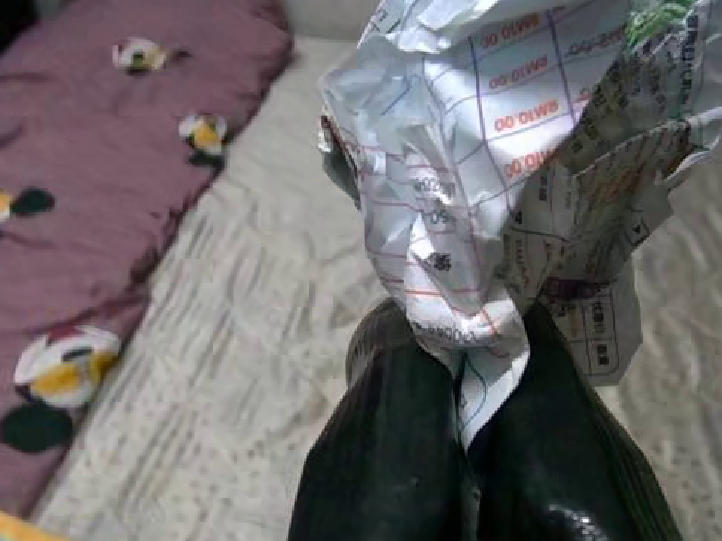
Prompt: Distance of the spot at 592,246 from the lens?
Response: 0.091 m

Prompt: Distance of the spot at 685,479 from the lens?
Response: 0.496 m

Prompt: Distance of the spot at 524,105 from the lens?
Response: 0.063 m

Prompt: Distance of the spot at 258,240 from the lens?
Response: 0.766 m

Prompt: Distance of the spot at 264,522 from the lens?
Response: 0.481 m

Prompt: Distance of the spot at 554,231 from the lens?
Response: 0.070 m

